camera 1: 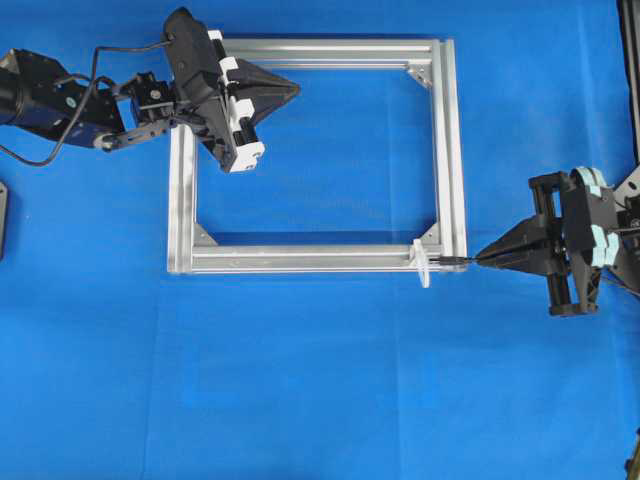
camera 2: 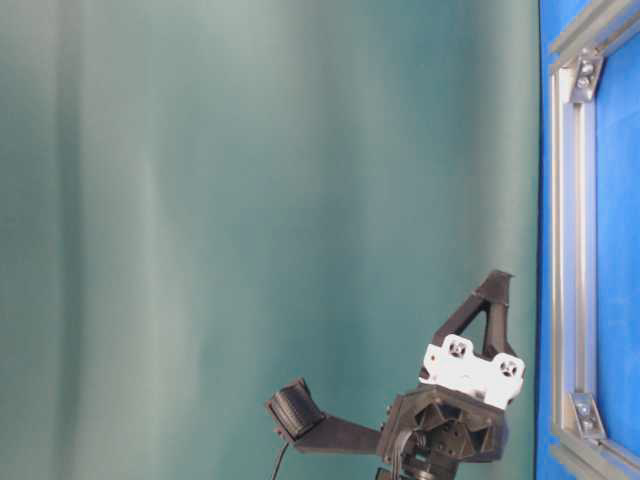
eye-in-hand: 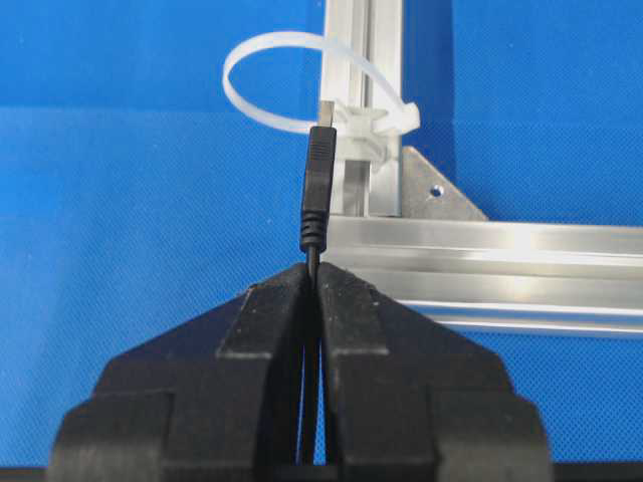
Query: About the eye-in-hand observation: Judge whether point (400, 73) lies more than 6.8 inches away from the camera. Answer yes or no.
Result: Yes.
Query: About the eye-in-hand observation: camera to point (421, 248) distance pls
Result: 8.3 inches.
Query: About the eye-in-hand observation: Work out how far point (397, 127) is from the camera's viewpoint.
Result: 8.6 inches.
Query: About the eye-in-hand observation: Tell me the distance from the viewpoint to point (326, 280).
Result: 5.2 inches.
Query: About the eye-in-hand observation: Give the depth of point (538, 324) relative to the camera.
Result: 8.3 inches.
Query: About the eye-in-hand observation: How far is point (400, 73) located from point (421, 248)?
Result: 2.8 inches.
